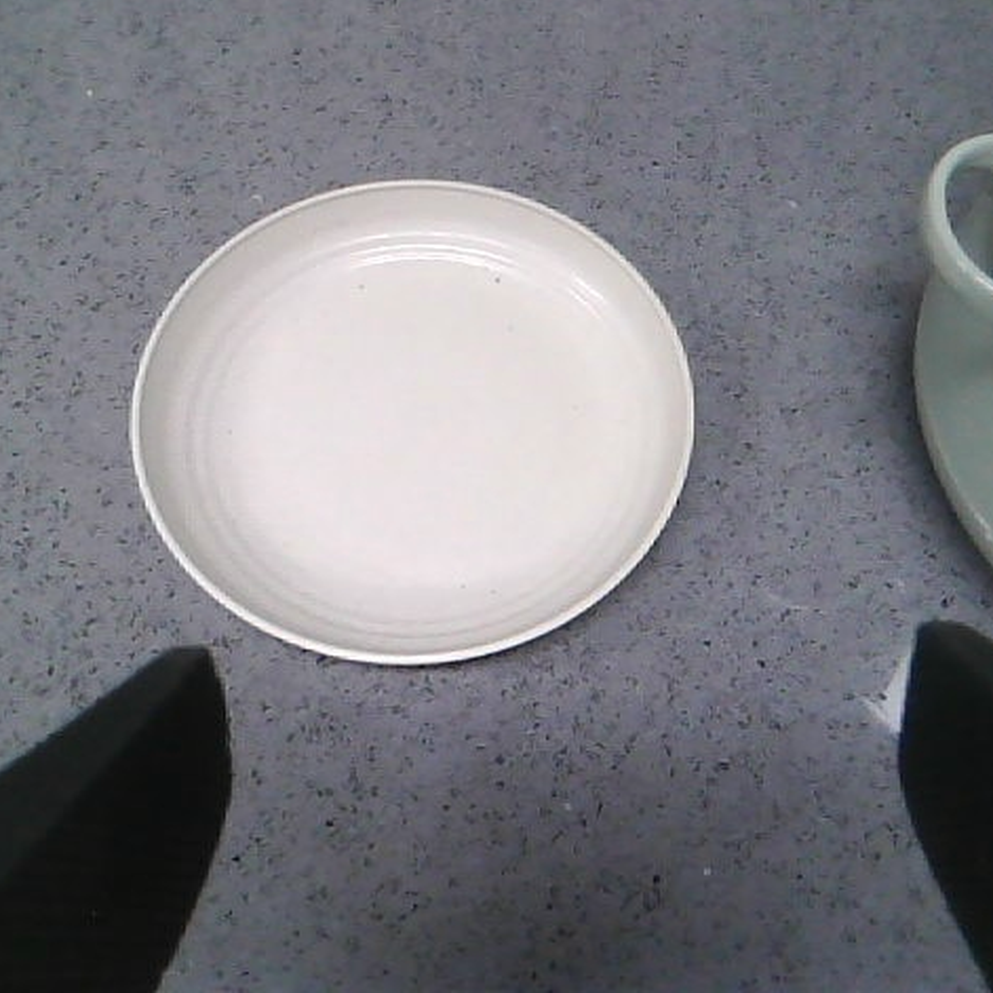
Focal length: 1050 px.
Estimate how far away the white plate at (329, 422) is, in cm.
36.3
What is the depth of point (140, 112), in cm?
46.4
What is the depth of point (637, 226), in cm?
45.4
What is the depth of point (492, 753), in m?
0.34
